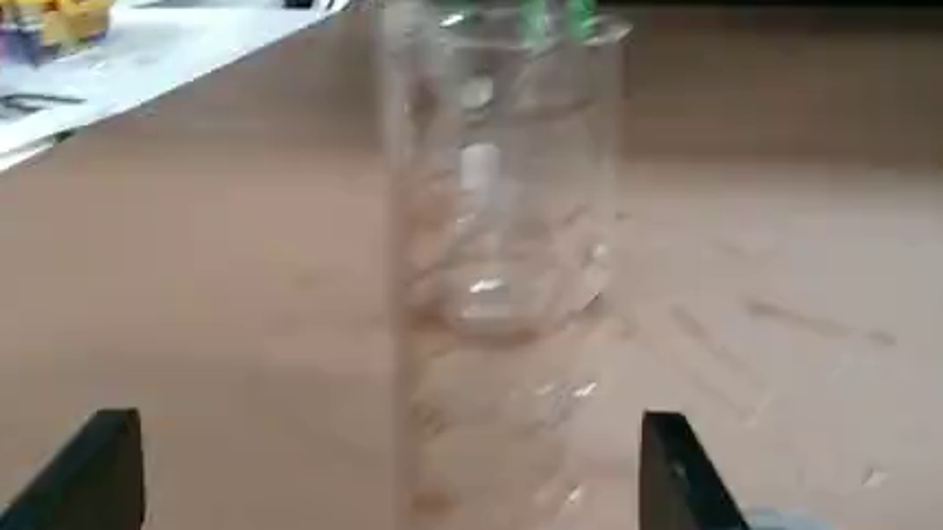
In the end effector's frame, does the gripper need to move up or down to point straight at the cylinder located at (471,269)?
Down
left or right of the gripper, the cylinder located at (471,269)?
Right
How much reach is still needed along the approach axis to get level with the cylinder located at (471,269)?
Roughly 243mm
